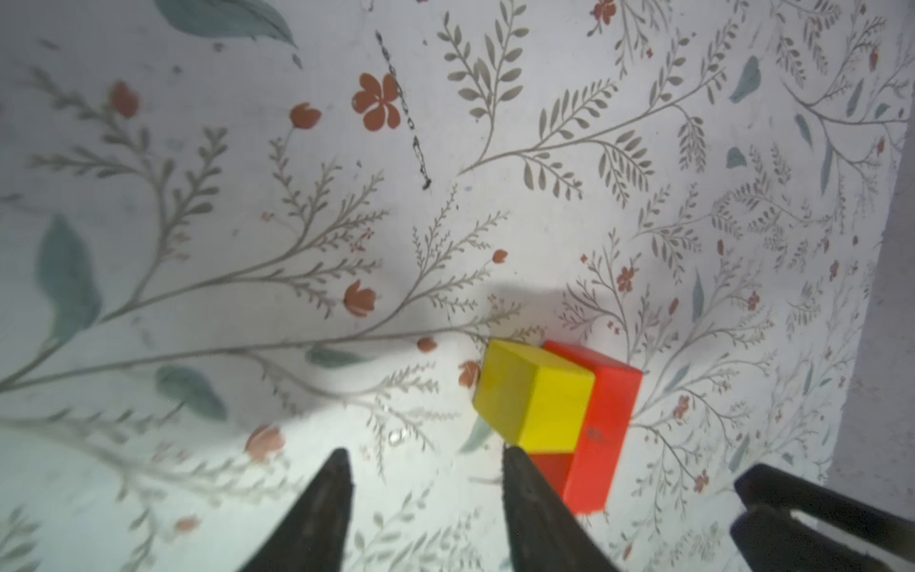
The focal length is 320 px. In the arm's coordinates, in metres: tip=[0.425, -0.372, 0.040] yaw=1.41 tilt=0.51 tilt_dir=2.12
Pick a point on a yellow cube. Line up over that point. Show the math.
Yellow cube: at (532, 398)
Spot straight below the gripper: (395, 413)
Offset right in the image ≈ 0.039 m
Offset up in the image ≈ 0.011 m
Image right, in the arm's axes = (cos(yaw), sin(yaw)) = (cos(1.41), sin(1.41)) = (0.160, 0.987)
Image up, in the arm's axes = (-sin(yaw), cos(yaw)) = (-0.987, 0.160)
Move = offset right × image right + offset up × image up = 0.039 × (0.160, 0.987) + 0.011 × (-0.987, 0.160) = (-0.005, 0.040) m
New position = tip + move = (0.425, -0.372) + (-0.005, 0.040) = (0.420, -0.332) m
Length of the move = √((-0.005)² + 0.040²) = 0.040 m
Lined up to begin with (within 0.02 m)? 0.040 ≥ 0.02, so no
